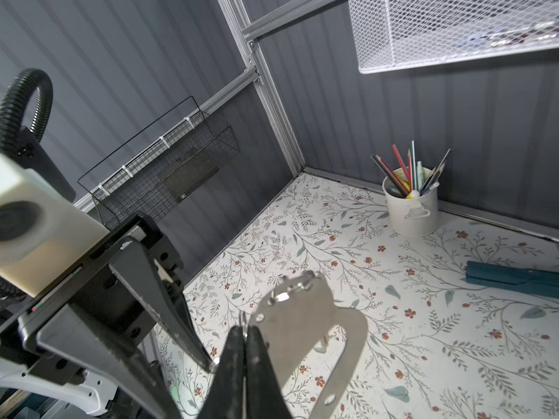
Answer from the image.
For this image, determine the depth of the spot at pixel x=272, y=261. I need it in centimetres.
67.7 centimetres
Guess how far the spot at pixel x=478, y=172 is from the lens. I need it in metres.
0.527 metres
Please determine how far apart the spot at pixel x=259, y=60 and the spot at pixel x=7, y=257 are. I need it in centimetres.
77.5 centimetres
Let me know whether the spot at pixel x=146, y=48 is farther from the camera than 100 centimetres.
nope
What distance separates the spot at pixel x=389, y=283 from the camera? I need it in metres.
0.522 metres
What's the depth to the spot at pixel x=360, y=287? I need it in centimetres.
53.7 centimetres
